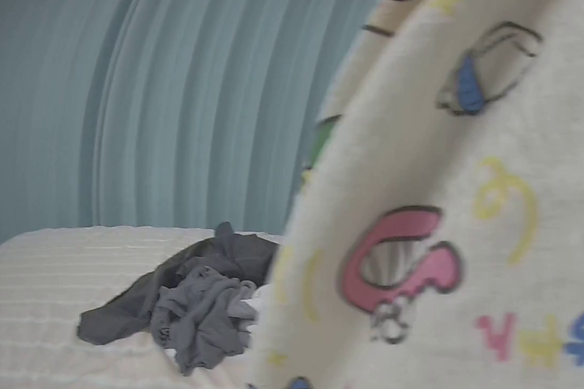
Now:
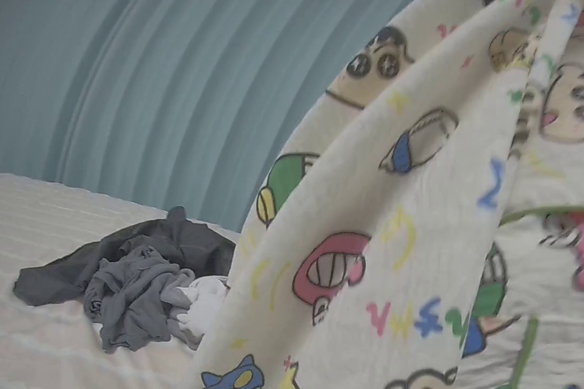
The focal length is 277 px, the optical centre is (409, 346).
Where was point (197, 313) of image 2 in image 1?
[267, 322]
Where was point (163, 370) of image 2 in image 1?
[243, 383]
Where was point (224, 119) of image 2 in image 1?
[245, 130]
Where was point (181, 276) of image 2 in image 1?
[243, 288]
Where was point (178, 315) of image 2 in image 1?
[247, 327]
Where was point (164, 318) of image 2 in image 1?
[235, 332]
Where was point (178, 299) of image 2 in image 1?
[244, 311]
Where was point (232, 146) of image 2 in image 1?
[260, 153]
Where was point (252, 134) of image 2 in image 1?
[276, 138]
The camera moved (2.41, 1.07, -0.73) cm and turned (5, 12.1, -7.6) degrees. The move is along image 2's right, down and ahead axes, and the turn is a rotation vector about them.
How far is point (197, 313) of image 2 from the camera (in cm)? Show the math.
Same point in image 1: (267, 322)
Lens distortion: too large to triangulate
Depth by eye ≈ 33.1 cm
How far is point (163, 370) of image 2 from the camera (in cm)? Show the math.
Same point in image 1: (243, 383)
Lens distortion: too large to triangulate
Depth by eye ≈ 27.7 cm
